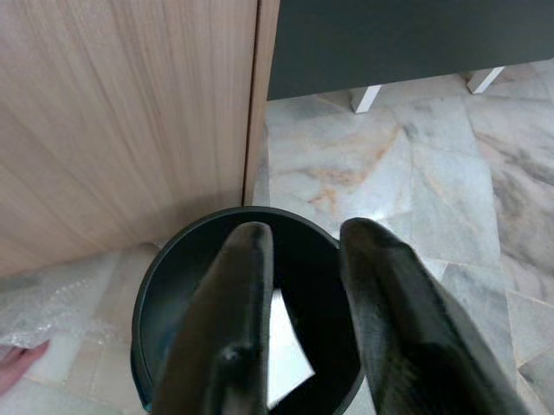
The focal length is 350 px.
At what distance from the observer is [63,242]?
0.586 meters

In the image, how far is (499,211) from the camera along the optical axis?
2.886 feet

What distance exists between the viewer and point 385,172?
873mm

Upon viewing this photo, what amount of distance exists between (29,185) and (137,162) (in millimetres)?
121

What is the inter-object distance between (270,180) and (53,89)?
1.814 ft

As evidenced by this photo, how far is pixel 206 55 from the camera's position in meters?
0.319

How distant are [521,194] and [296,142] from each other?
59.8 centimetres

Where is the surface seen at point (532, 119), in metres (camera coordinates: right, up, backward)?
(0.721, 0.250, -1.012)

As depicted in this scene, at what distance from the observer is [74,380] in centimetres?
60.1

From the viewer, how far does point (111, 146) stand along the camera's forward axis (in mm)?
392

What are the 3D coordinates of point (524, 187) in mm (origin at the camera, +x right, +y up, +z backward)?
(634, 51, -920)

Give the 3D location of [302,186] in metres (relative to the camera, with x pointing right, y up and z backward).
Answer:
(0.050, 0.048, -0.829)

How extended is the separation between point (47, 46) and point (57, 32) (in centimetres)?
1.6

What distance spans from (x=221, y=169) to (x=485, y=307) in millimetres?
657

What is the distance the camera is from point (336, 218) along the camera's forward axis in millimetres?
808

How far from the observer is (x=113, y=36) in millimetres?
270

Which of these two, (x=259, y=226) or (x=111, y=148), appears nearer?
(x=259, y=226)

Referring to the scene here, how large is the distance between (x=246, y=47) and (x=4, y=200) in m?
0.342

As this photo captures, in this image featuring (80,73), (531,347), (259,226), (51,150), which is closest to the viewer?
(259,226)

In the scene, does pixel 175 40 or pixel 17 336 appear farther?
pixel 17 336

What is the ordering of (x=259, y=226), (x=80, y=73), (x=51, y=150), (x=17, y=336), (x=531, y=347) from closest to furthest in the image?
(x=259, y=226) < (x=80, y=73) < (x=51, y=150) < (x=17, y=336) < (x=531, y=347)

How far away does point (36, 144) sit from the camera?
35.0cm

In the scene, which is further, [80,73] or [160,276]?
[160,276]
